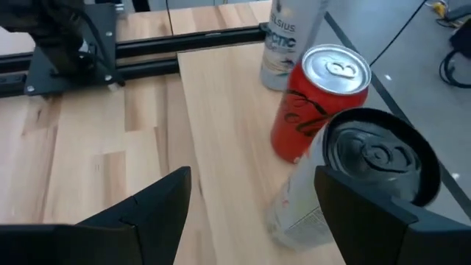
> If pixels are streamed from the bottom row upward, does the pale slim can at [290, 37] arrive before the white black-topped can at [303, 200]?
No.
> Sorting items by how far they are from the camera, closest first, does the pale slim can at [290, 37] come after the white black-topped can at [303, 200]?
Yes.
> After mirroring the image top-to-bottom, which would appear higher, the glossy red cola can at [317, 103] or the white black-topped can at [303, 200]?
The white black-topped can.
> Is nudging the pale slim can at [290, 37] to the left in the camera frame the way to close the gap between it and the gripper?
Yes.
> Cropping in from just one edge, from which edge, bottom or top, would the pale slim can at [290, 37] survive longer than the glossy red cola can at [317, 103]?
Bottom.
> Rebuilding this photo as paper cutout layers, should the pale slim can at [290, 37] be placed behind the white black-topped can at [303, 200]?
Yes.
